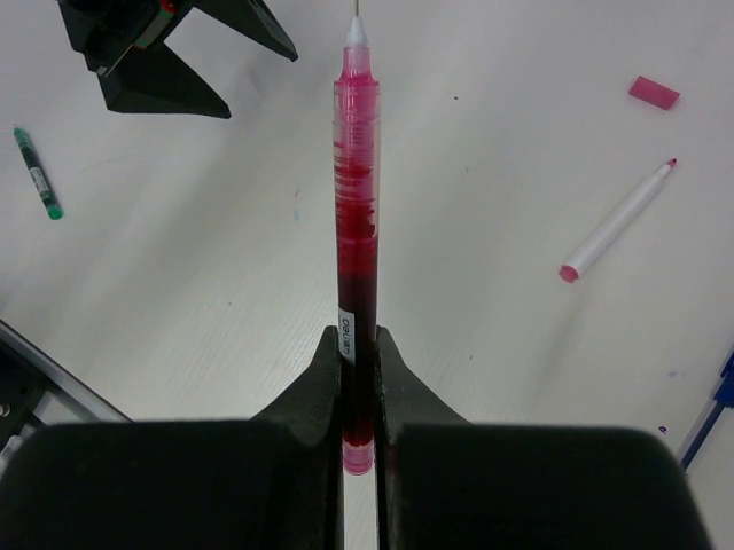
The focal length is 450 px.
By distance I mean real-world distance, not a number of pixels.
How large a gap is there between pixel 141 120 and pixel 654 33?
0.432 m

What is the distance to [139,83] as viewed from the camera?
0.880 feet

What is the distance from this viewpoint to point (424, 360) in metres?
0.312

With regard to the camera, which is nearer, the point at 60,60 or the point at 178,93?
the point at 178,93

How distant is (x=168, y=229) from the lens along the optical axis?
1.244 feet

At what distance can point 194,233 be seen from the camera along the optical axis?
0.373m

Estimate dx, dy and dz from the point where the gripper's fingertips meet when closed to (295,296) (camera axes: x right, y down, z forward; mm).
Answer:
(-51, -6, 193)

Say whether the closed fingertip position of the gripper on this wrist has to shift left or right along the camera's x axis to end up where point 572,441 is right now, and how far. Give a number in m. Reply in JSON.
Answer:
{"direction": "right", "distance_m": 0.018}

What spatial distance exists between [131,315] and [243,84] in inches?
8.77

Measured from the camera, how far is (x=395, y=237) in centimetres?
33.7

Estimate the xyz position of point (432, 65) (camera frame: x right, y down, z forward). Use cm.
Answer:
(5.5, -17.1, 36.3)

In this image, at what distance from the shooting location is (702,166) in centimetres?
30.4

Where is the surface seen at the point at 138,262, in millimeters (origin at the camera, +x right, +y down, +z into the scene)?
(-192, -11, 378)

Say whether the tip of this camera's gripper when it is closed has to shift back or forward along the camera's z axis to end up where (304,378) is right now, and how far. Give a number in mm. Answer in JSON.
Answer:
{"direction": "back", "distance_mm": 48}

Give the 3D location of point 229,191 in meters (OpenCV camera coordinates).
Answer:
(-0.113, -0.071, 0.375)

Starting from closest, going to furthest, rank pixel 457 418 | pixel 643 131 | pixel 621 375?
pixel 457 418 < pixel 621 375 < pixel 643 131

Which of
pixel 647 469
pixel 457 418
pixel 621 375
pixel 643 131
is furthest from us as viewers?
pixel 643 131

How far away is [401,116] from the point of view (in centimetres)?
35.8

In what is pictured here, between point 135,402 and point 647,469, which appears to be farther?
point 135,402

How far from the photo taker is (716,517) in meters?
0.259

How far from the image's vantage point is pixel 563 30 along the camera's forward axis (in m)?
0.347

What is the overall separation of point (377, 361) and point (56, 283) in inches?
15.41

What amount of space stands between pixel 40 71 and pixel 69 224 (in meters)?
0.182

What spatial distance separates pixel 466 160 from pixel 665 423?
8.62 inches

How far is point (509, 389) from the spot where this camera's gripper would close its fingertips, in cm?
18.6

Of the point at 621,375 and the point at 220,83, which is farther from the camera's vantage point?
the point at 220,83

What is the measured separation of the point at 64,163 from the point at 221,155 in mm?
164
